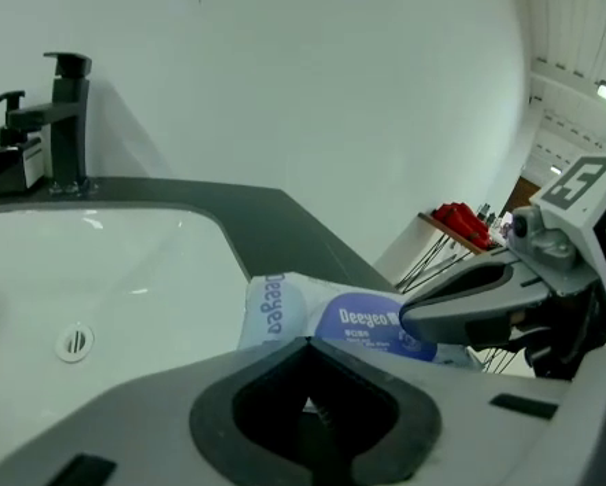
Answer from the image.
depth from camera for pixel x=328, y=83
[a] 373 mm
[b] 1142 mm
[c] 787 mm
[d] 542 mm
a
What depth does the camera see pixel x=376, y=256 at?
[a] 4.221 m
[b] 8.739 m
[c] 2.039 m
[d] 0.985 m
d
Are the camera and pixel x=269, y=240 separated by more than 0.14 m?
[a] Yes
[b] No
a
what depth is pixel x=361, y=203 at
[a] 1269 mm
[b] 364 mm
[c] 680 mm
c
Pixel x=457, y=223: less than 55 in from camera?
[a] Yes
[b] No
a
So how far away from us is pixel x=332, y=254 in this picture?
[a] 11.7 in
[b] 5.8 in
a
